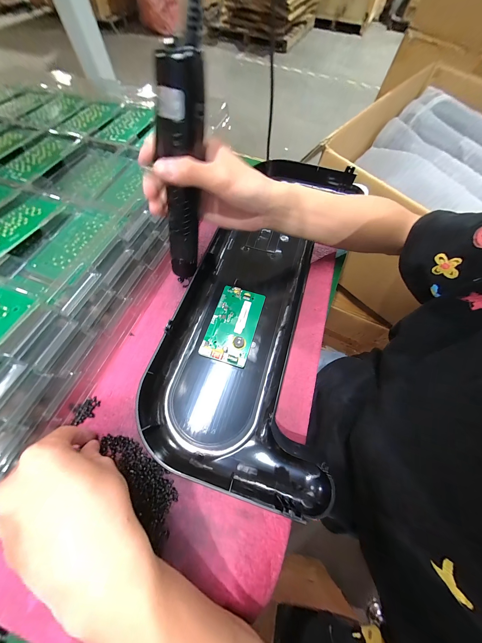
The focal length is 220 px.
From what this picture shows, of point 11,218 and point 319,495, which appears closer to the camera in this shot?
point 319,495

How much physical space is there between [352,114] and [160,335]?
197.4cm

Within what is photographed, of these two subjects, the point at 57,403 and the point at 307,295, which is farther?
the point at 307,295

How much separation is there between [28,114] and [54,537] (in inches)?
22.01

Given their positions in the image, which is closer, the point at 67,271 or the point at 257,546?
the point at 257,546

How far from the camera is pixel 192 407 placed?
0.255m

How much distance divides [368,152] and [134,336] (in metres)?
0.766

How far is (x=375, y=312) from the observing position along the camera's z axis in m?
0.610

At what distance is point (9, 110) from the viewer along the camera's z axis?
13.93 inches

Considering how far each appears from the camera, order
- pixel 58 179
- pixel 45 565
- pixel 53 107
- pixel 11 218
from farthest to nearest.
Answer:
pixel 53 107
pixel 58 179
pixel 11 218
pixel 45 565

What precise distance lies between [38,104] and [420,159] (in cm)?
81.8

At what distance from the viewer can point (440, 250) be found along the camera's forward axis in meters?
0.253

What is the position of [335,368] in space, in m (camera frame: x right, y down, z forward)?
(0.203, 0.102, 0.473)

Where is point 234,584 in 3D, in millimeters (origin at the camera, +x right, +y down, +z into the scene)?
(-6, 235, 197)

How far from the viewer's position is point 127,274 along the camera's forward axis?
0.269 m

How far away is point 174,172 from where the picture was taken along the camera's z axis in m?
0.187

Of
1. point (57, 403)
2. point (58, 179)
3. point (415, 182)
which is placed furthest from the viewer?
point (415, 182)

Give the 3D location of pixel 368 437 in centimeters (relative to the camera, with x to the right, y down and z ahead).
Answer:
(17.8, 16.1, 30.7)

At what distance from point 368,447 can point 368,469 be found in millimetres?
28

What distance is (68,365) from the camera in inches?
9.05

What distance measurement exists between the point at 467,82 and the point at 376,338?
2.553 feet

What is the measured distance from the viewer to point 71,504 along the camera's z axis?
0.448 ft

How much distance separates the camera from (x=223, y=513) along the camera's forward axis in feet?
0.701
